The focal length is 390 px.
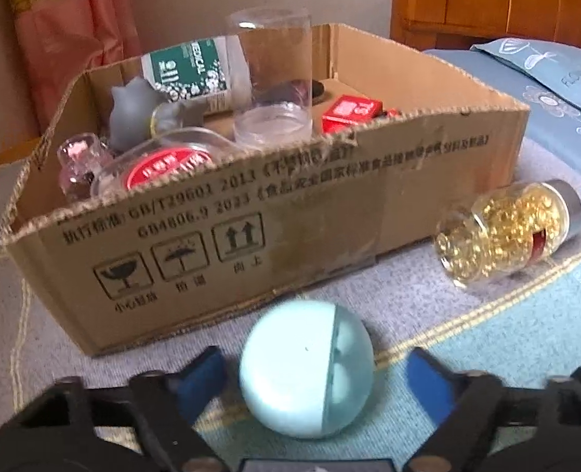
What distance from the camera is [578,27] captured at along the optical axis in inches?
37.85

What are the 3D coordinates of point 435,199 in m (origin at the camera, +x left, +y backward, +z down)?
(-0.071, -0.182, -0.019)

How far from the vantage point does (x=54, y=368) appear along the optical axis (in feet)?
0.507

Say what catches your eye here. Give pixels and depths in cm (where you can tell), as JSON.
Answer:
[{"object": "green-labelled bottle", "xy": [196, 70], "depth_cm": 28.3}, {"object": "cardboard box", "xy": [268, 224], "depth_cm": 15.2}, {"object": "red pack", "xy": [351, 110], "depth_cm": 23.2}, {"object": "pale blue egg-shaped ball", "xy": [307, 370], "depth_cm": 12.5}, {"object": "clear cup", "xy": [271, 79]}, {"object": "red-lidded jar", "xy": [164, 168]}]

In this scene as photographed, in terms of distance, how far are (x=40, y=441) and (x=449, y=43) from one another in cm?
114.3

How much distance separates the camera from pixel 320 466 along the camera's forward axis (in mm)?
58

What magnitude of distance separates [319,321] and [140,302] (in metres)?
0.074

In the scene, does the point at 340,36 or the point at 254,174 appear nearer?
the point at 254,174

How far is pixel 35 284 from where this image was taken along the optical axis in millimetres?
122

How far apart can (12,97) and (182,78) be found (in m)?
0.520

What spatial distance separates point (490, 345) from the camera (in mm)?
158

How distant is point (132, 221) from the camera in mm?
126

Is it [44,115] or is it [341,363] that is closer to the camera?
[341,363]

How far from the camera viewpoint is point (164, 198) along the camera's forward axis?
0.413 feet

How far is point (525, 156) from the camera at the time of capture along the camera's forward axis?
28.7cm

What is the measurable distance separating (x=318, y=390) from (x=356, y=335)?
0.027 metres

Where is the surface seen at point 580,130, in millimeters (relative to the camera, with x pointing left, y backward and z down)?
(-575, -597, -226)

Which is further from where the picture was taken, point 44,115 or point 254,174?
point 44,115
